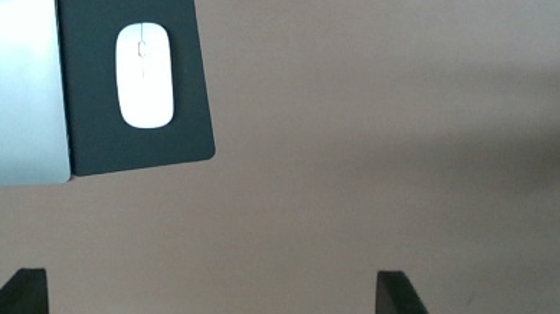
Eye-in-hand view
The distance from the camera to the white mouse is 60cm.
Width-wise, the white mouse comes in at 6cm.
